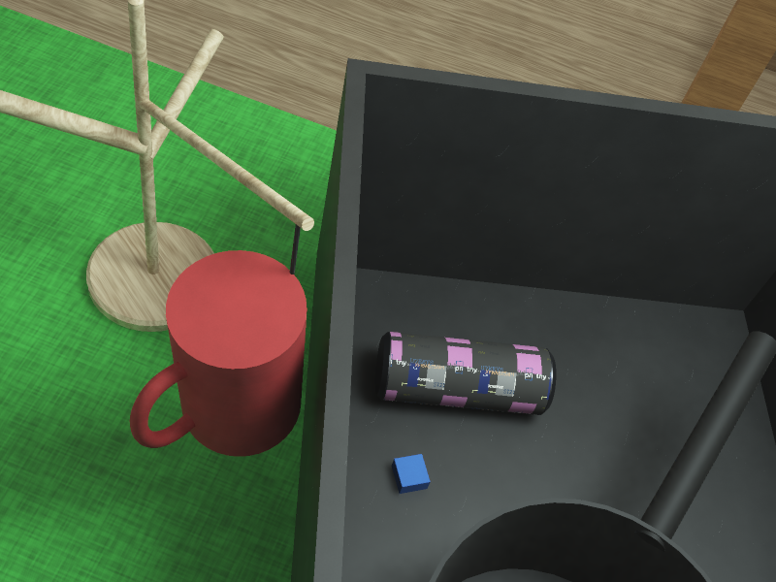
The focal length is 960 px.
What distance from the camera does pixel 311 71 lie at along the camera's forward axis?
80.28 inches

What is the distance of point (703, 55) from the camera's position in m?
2.281

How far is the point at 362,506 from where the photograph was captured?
70.4 cm

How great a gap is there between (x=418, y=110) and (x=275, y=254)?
21.3 cm

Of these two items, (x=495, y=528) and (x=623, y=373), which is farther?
(x=623, y=373)

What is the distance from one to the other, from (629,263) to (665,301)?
7.0 cm

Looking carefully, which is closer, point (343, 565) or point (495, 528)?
point (495, 528)

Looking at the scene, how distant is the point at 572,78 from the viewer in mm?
2159

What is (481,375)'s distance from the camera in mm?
727

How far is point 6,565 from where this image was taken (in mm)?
643

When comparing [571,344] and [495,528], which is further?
[571,344]

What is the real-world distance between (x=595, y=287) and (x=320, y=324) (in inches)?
12.12

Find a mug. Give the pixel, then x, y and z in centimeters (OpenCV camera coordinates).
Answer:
(231,355), at (-8.3, 3.4, 50.9)

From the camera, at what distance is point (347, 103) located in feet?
2.079

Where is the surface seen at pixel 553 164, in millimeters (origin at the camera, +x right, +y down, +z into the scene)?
(124, -95, 721)

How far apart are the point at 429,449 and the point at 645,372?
0.206 metres

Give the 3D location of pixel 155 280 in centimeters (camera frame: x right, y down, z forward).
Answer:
(-18.7, -0.8, 77.7)

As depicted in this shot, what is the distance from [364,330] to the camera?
31.24 inches
